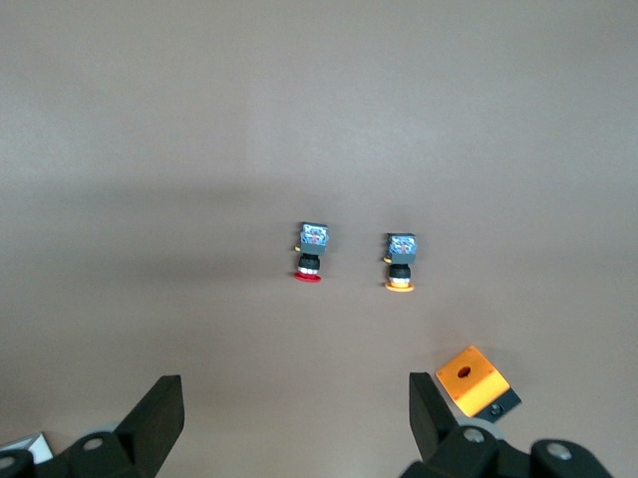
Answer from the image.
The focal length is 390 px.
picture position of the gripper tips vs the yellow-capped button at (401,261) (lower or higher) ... Lower.
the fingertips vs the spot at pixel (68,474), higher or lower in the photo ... Higher.
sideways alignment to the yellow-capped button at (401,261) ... Right: 121mm.
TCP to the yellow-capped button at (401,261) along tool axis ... 352mm.
